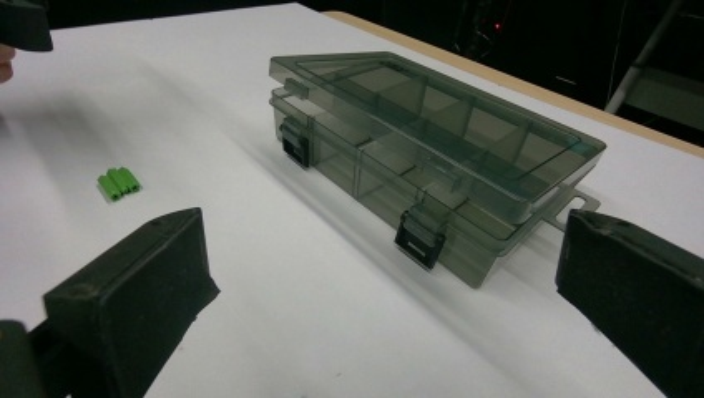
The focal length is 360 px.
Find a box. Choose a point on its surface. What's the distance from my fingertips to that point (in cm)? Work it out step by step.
Where the fingertips would meet: pixel (379, 219), depth: about 11.2 cm
Box: pixel (460, 166), depth: about 17.0 cm
Forward = object depth - fingertip depth = 17.0 - 11.2 = 5.8 cm
Right of the fingertips: about 4.3 cm
Down from the fingertips: about -2.1 cm
Total distance = sqrt(forward^2 + right^2 + down^2) = sqrt(5.8^2 + 4.3^2 + (-2.1)^2) = 7.5 cm
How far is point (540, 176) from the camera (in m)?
0.176
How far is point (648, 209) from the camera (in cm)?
26.0
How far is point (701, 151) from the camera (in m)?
0.383
